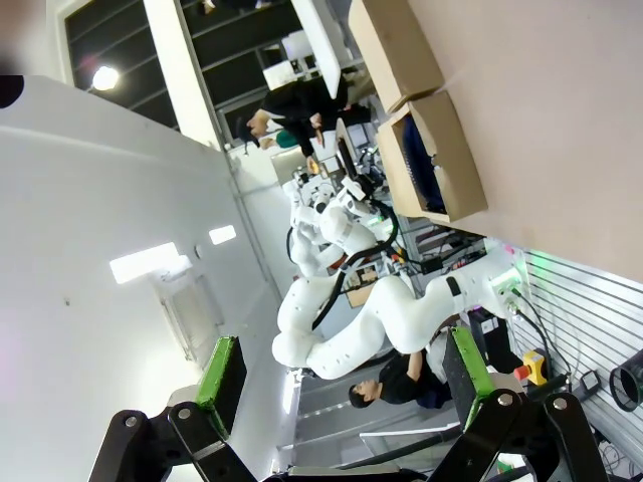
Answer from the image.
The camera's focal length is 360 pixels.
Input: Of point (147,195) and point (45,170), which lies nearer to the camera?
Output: point (45,170)
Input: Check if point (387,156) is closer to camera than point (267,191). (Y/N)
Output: Y
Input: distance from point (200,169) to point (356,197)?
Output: 4.09 meters
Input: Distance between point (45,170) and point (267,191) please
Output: 4.10 meters
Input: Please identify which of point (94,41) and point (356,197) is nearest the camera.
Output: point (356,197)
